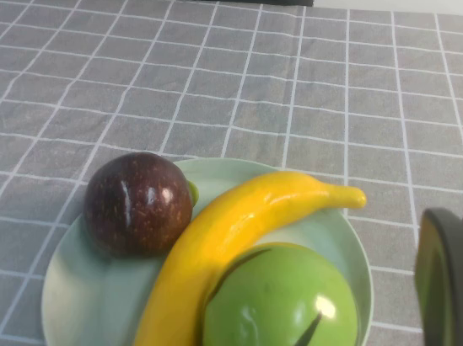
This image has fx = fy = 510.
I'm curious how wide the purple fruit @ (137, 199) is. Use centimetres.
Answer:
A gripper closing on the purple fruit @ (137, 199) needs an opening of about 7 centimetres.
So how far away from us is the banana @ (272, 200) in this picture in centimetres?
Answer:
Along the camera's viewing axis, the banana @ (272, 200) is 33 centimetres out.
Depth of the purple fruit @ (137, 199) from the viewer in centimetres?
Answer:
The photo places the purple fruit @ (137, 199) at a depth of 31 centimetres.
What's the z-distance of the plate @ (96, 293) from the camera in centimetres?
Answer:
The z-distance from the camera to the plate @ (96, 293) is 31 centimetres.
